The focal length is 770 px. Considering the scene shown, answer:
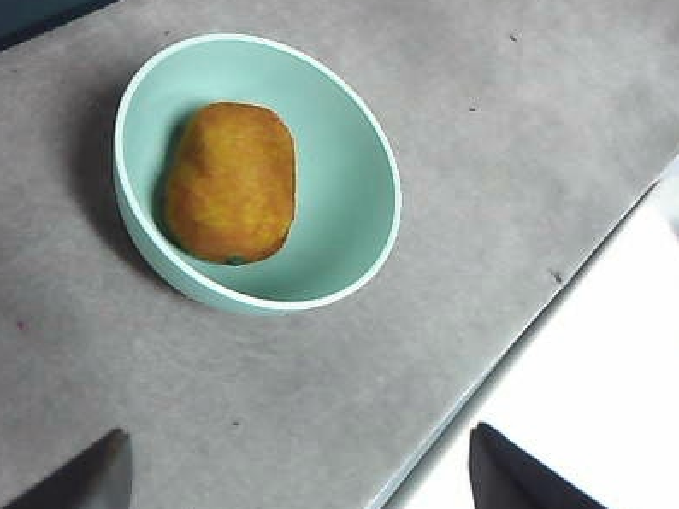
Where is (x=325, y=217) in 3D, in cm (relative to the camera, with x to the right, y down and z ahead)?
(-0.6, -1.7, 35.2)

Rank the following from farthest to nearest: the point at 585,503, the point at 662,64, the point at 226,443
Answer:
the point at 662,64
the point at 226,443
the point at 585,503

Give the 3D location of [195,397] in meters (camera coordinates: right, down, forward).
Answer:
(-0.058, 0.058, 0.311)

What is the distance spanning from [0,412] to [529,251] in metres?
0.279

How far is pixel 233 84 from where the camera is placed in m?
0.343

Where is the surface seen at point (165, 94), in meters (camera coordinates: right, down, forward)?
(-0.073, -0.067, 0.323)

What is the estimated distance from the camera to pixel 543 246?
43.5cm

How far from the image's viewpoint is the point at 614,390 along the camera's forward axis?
41.8cm

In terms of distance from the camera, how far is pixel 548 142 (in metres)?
0.470

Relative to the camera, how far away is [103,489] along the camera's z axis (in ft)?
0.338

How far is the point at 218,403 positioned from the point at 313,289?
0.200 feet

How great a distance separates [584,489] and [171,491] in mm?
206

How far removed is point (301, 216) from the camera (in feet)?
1.171

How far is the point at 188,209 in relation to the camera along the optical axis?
0.303 meters

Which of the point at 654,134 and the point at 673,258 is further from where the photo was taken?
the point at 654,134

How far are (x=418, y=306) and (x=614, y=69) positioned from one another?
255mm

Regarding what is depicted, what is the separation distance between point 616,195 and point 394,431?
0.226 metres

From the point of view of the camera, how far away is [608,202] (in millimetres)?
475

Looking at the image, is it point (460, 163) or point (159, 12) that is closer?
point (159, 12)

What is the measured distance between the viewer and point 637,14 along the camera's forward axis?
1.859ft

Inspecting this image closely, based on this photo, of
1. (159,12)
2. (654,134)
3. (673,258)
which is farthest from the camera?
(654,134)

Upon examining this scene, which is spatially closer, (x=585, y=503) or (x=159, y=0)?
(x=585, y=503)

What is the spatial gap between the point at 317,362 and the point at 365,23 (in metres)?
0.202
